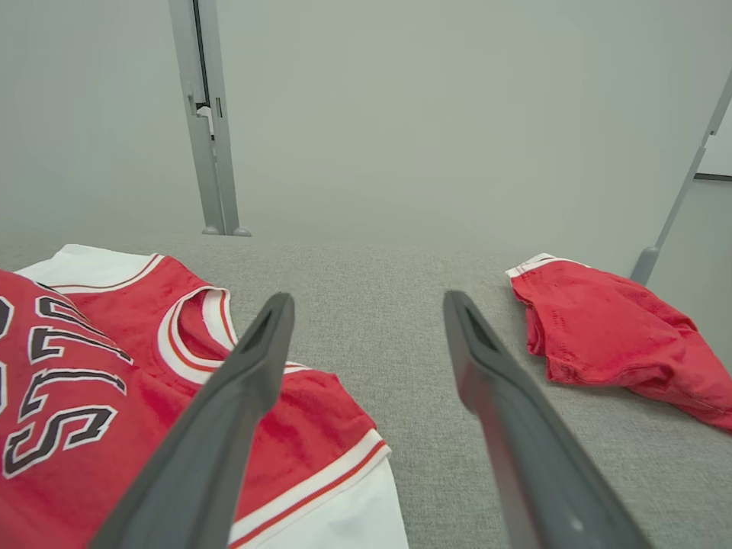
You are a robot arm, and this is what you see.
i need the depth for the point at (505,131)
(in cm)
74.7 centimetres

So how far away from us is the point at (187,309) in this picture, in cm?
30.8 centimetres

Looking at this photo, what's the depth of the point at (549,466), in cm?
6.2 centimetres

